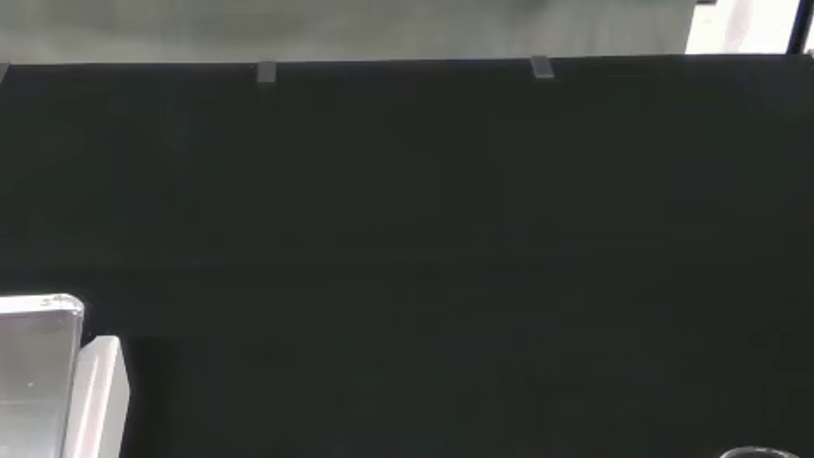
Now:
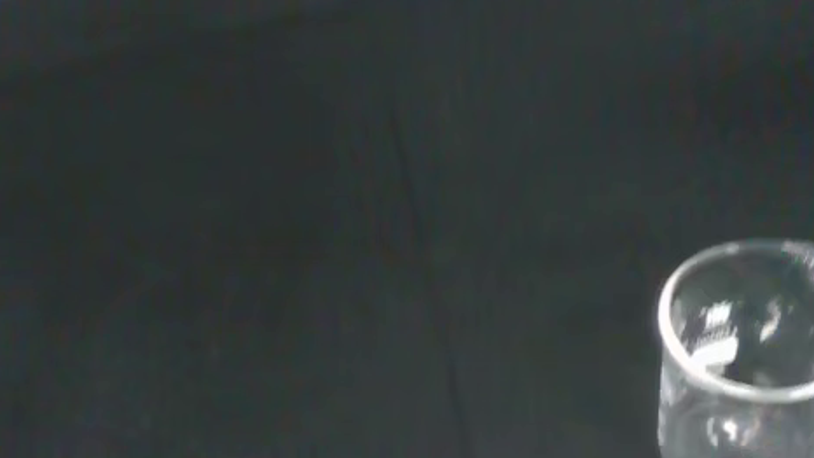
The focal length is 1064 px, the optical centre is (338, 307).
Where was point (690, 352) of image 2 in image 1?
out of view
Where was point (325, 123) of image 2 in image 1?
[476, 334]
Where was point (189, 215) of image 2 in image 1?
[384, 373]
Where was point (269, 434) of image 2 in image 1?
out of view
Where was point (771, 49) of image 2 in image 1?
[763, 352]
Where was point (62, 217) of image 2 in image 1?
[296, 357]
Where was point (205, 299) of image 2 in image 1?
[397, 426]
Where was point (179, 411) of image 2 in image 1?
out of view
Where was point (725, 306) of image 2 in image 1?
out of view
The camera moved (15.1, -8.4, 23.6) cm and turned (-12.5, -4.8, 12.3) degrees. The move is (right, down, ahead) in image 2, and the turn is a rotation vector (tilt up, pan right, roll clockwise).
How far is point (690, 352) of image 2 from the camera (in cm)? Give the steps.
In image 1: out of view, so can't triangulate
Depth ≈ 34.6 cm
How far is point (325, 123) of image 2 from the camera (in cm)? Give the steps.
In image 1: (476, 334)
Lens distortion: small
Corrected for the turn = (476, 334) rotated by (12.5, 4.8, -12.3) degrees = (549, 58)
Disparity in x = 549 - 325 = 224 px
Pixels from centre = 549 - 338 = 211 px
Depth = (focal length · move right - pixels from centre · move ahead) / disparity = (1064 · 15.1 - 211 · 23.6) / 224 = (16066.4 - 4979.6) / 224 = 11086.8 / 224 = 49.5 cm
